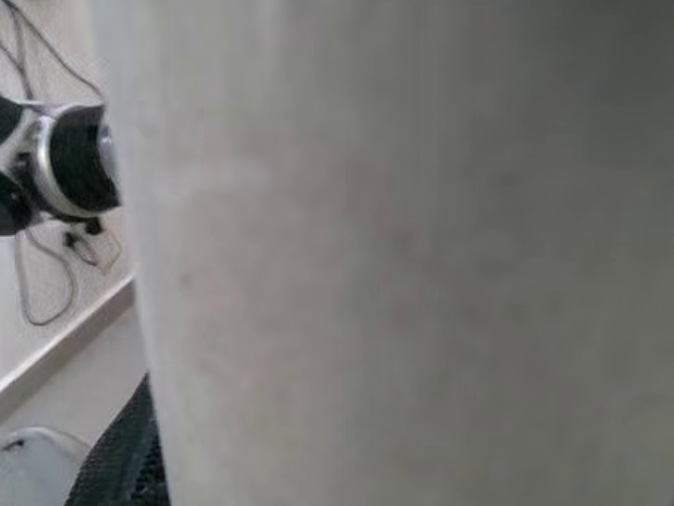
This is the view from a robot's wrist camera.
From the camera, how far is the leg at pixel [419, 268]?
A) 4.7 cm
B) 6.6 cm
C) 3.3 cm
A
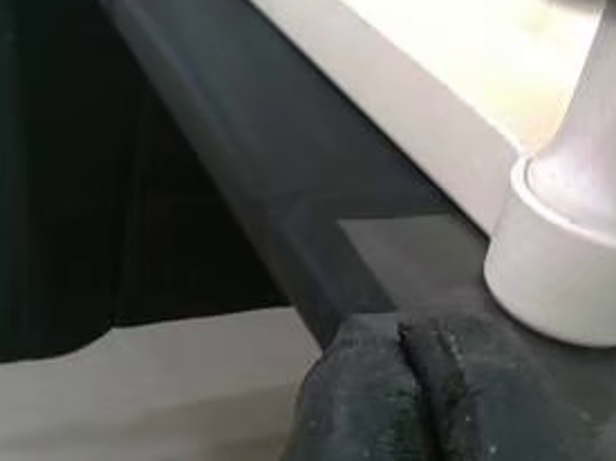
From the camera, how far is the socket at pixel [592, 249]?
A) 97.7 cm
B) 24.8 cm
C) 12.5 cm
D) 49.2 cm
B
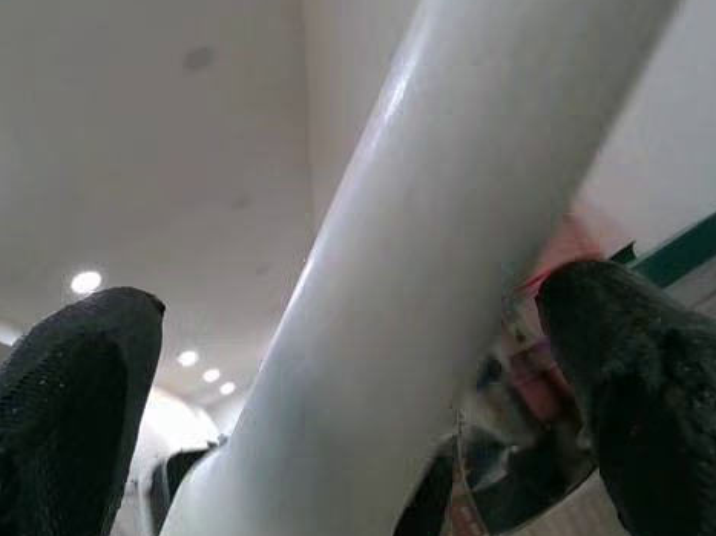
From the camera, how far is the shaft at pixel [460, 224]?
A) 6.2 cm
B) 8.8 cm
B
